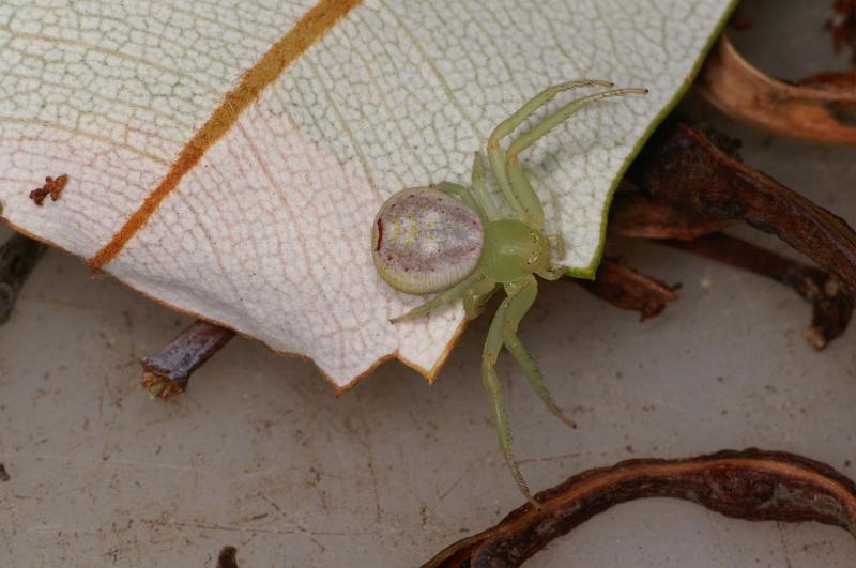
Q: distance between the green crab spider at x=485, y=249 and the spot at pixel x=220, y=309? No need to be exact.
=> 13 mm
How far back from the lens is the green crab spider?
(A) 84 mm
(B) 135 mm
(C) 216 mm
(D) 348 mm
=> A
Estimate how far from the lens the spot at pixel x=796, y=9 is.
(A) 506 mm
(B) 164 mm
(C) 288 mm
(D) 93 mm
=> D
i need the depth for the spot at pixel x=661, y=131
(A) 85 mm
(B) 159 mm
=> A
please estimate depth for the spot at pixel x=354, y=264
(A) 80 mm
(B) 41 mm
=> A
